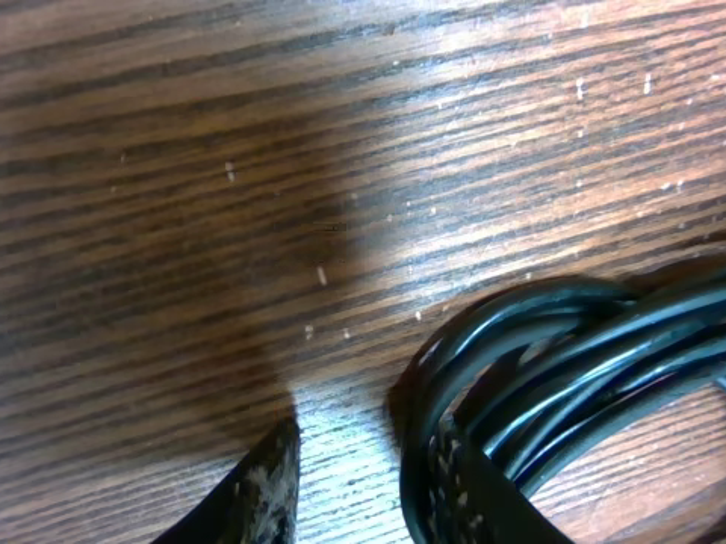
Where along the depth axis is the point at (135, 92), counting from the camera? A rough figure will do.
=> 7 centimeters.
The point at (135, 92) is how far from the point at (324, 389)? A rough figure will do.
=> 6 centimeters.
I'd like the distance from the camera to the point at (324, 389). A rough figure will do.
=> 9 centimeters.
Quick one: depth of the point at (164, 210)? A rough figure will do.
=> 8 centimeters.
Estimate how far from the lens the point at (12, 389) is. A rough figure will do.
=> 8 centimeters.
What distance is there between the point at (164, 210) and the point at (185, 411)? A rough figure will do.
=> 4 centimeters.
Quick one: depth of the point at (185, 411)? A rough figure will do.
=> 9 centimeters.
